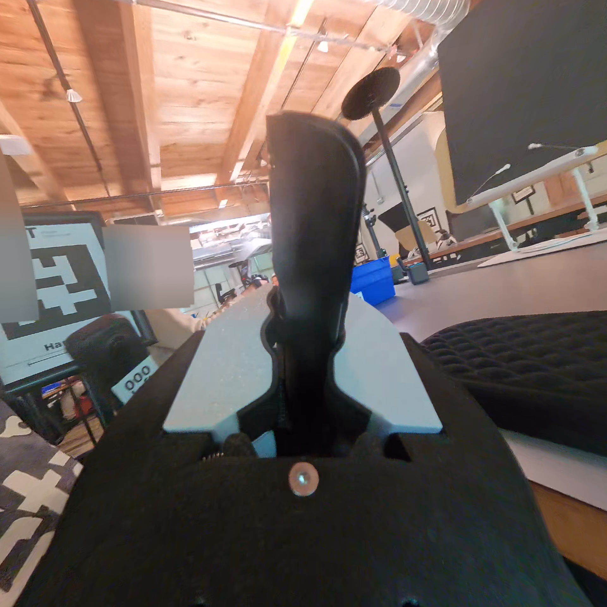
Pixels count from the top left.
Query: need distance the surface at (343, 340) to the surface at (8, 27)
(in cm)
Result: Straight line: 359.8 centimetres.
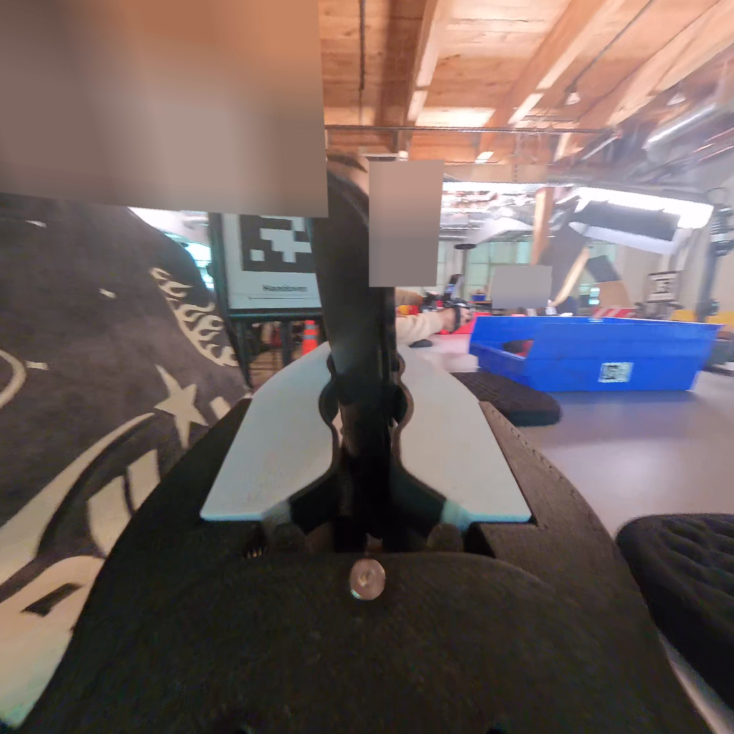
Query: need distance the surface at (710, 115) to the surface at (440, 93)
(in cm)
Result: Straight line: 272.1 centimetres.
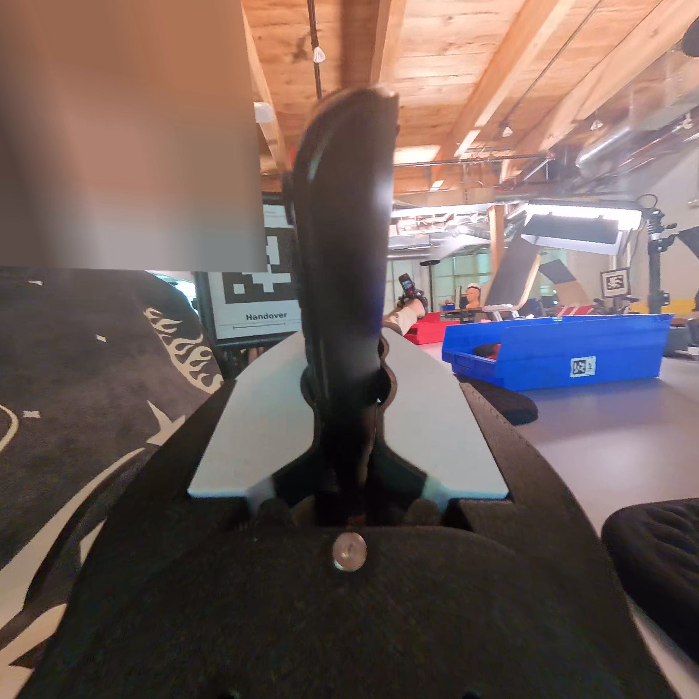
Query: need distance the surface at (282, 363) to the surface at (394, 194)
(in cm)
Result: Straight line: 528.7 centimetres.
